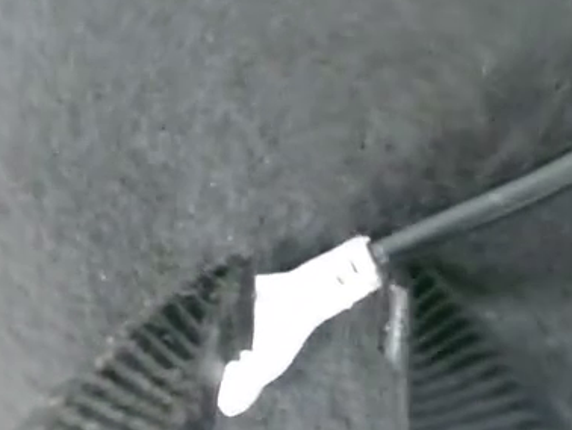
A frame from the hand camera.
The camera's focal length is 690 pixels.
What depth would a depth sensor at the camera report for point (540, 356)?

Approximately 10.7 centimetres.

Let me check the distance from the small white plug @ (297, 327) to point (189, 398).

Approximately 2.7 centimetres.

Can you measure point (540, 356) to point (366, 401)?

Approximately 3.1 centimetres.

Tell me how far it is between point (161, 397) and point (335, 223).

Approximately 3.8 centimetres.

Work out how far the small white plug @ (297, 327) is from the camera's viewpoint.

Approximately 11.6 centimetres.

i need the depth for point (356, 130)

Approximately 10.3 centimetres.

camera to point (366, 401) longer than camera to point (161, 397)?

Yes.

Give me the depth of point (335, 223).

Approximately 11.0 centimetres.

